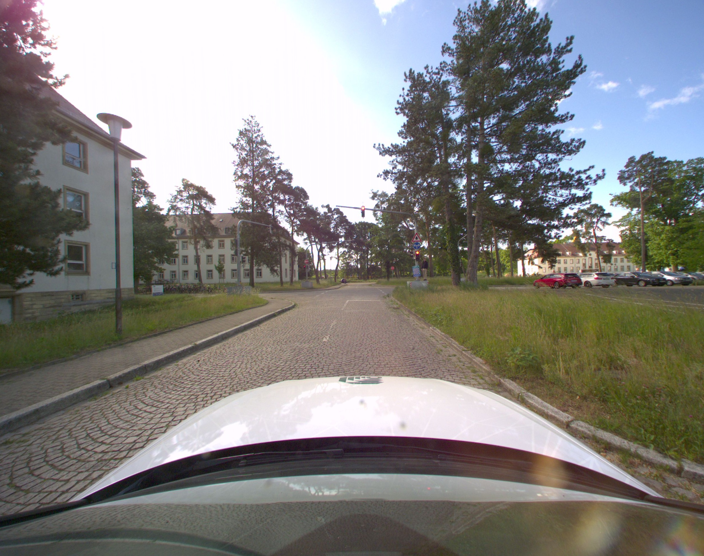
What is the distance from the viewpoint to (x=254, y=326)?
954cm

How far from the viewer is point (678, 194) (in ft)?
184

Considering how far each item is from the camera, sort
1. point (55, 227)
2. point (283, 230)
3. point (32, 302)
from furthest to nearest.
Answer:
point (283, 230), point (32, 302), point (55, 227)

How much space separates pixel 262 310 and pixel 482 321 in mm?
9819

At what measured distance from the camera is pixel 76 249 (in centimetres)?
2038

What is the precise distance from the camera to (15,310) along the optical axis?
14597mm

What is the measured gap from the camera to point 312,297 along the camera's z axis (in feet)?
71.4

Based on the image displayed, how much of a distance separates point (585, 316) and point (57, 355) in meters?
10.4

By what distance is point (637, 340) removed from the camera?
412 centimetres

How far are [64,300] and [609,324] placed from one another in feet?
85.9

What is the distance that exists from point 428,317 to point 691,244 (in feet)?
92.6

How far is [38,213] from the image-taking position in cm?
710

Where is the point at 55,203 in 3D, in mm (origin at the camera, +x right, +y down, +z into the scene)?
(-8445, -2021, 7375)

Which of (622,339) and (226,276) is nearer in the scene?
(622,339)

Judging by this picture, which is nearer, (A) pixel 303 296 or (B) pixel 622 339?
(B) pixel 622 339

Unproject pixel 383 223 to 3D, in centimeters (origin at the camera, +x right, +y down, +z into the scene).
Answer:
(520, -995, 5054)

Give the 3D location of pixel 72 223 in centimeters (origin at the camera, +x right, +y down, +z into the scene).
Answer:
(-867, -161, 803)

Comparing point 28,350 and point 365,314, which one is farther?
point 365,314

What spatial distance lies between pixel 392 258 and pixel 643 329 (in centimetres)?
4388

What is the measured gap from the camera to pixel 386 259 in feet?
159

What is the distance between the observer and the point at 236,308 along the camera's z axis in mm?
12319

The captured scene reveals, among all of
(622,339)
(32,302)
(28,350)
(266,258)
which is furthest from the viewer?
(266,258)

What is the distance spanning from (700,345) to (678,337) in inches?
49.7
